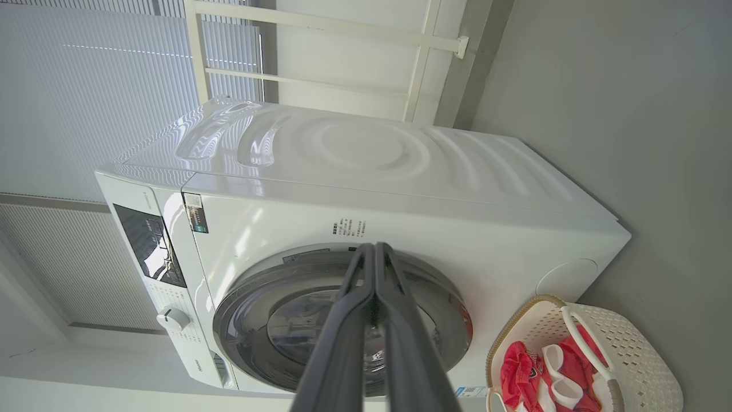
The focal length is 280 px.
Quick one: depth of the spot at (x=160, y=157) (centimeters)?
46.0 cm
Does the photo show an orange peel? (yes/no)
no
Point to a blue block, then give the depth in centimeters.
not in view
